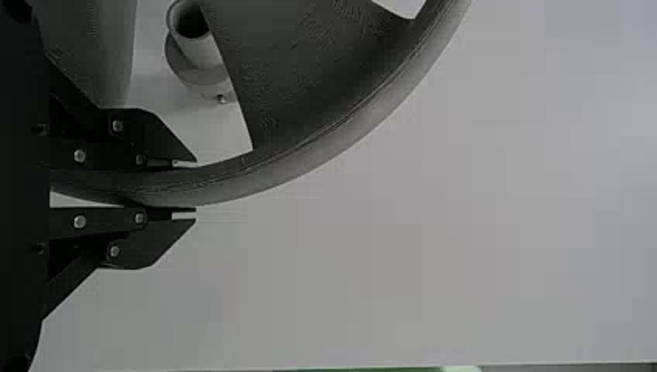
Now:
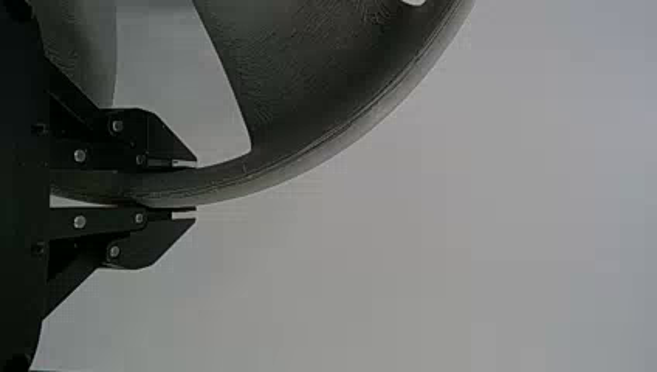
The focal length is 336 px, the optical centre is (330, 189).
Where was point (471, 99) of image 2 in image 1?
[395, 151]
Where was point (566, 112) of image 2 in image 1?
[463, 152]
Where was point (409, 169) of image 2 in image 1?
[356, 204]
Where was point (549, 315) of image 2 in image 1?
[471, 299]
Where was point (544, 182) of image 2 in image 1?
[454, 203]
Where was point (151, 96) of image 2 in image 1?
hidden
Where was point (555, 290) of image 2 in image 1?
[473, 280]
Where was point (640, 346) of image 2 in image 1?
[541, 315]
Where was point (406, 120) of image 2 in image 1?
[350, 170]
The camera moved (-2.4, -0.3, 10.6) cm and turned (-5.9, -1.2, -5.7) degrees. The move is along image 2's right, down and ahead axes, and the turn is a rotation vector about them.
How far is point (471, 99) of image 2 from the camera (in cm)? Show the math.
Same point in image 1: (395, 151)
Lens distortion: small
Corrected for the turn = (395, 151) rotated by (5.9, 1.2, 5.7) degrees = (409, 122)
Disparity in x = 409 - 471 = -62 px
Pixels from centre = 409 - 330 = 79 px
Depth = (focal length * move right - pixels from centre * move ahead) / disparity = (336 * (-2.4) - 79 * 10.6) / (-62) = (-806.4 - 837.4) / (-62) = -1643.8 / (-62) = 26.5 cm
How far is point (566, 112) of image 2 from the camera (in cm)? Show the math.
Same point in image 1: (463, 152)
Lens distortion: small
Corrected for the turn = (463, 152) rotated by (5.9, 1.2, 5.7) degrees = (478, 130)
Disparity in x = 478 - 566 = -88 px
Pixels from centre = 478 - 330 = 148 px
Depth = (focal length * move right - pixels from centre * move ahead) / disparity = (336 * (-2.4) - 148 * 10.6) / (-88) = (-806.4 - 1568.8) / (-88) = -2375.2 / (-88) = 27.0 cm
